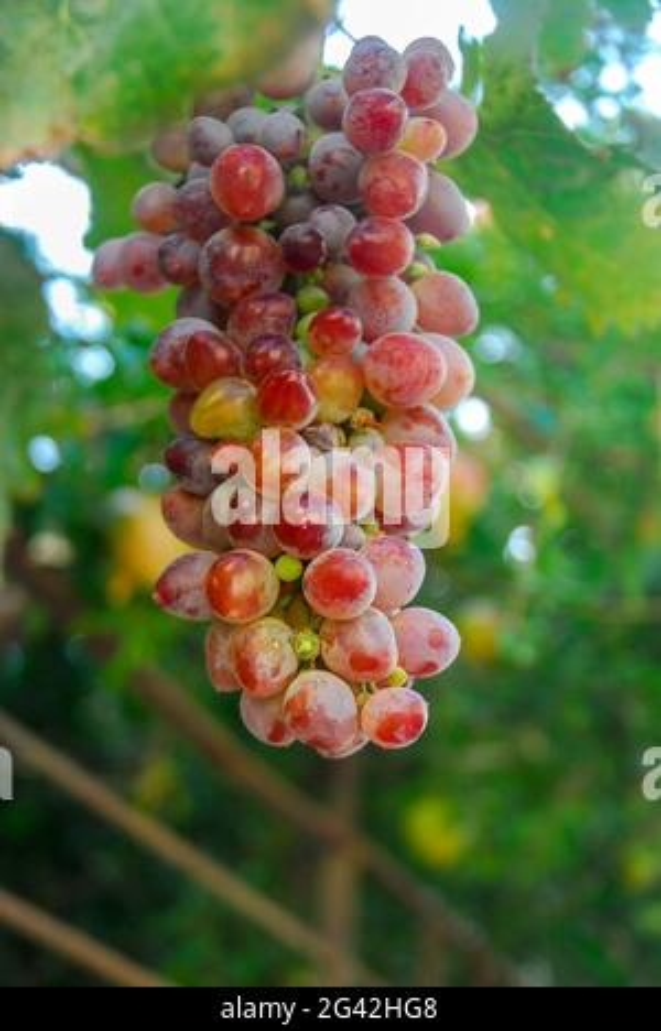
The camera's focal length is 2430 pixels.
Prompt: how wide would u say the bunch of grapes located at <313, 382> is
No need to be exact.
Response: 86 millimeters.

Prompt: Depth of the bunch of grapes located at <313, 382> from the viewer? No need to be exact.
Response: 649 millimeters.

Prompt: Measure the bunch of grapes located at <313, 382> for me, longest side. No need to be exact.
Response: 180 millimeters.

